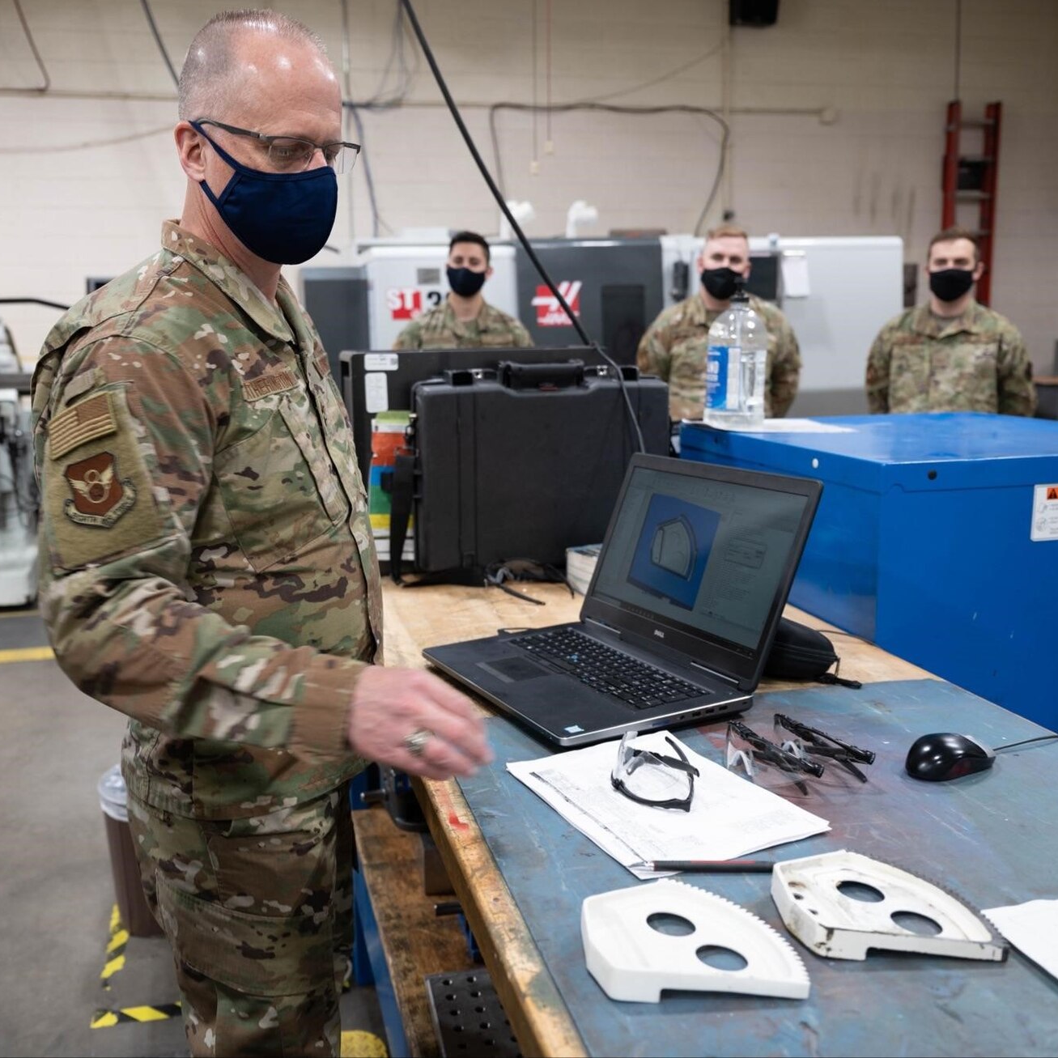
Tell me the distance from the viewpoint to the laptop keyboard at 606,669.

~52.0 in

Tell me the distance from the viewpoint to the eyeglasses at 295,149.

~46.1 in

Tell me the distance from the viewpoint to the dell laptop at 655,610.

~54.9 in

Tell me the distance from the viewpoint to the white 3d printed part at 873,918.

~33.9 in

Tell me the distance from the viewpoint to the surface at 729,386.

~74.6 in

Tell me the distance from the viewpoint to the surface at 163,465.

~40.0 in

